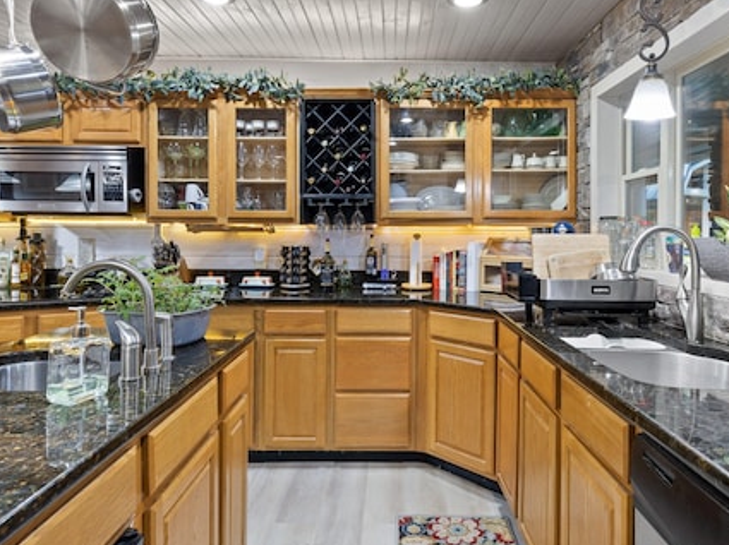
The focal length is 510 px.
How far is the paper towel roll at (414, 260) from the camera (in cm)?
340.0
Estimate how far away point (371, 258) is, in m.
3.52
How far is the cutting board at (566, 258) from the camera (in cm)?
246.5
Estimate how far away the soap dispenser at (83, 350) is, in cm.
112.7
